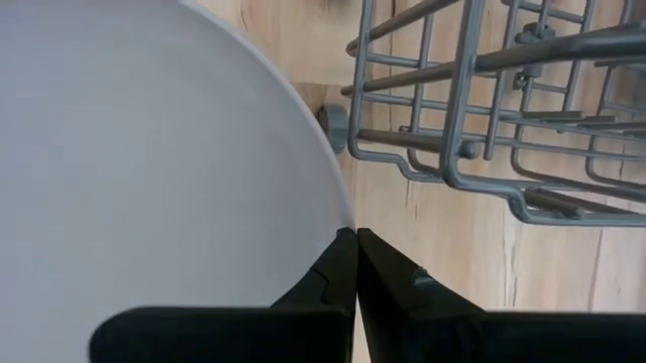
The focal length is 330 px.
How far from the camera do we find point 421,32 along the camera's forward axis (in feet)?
0.63

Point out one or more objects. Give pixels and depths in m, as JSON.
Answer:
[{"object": "grey plate", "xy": [151, 151], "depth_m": 0.138}]

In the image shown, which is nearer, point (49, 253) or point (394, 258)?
point (394, 258)

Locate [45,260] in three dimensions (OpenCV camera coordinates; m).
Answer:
(-0.123, 0.034, 0.142)

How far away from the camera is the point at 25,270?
0.456ft

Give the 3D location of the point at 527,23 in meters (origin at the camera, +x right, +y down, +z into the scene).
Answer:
(0.134, -0.106, 0.214)

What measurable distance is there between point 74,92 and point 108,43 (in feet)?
0.09

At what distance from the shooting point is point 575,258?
0.857 ft

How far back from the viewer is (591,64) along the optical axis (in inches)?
9.33

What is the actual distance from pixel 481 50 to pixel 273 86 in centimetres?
15.8

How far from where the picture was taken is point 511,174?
0.23m

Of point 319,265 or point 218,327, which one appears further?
point 319,265

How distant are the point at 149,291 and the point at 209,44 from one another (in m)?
0.11

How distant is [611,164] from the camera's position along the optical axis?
0.26 metres

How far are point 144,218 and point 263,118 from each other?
76mm

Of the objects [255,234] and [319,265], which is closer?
[319,265]

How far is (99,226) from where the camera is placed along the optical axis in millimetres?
146

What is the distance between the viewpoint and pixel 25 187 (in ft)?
0.44
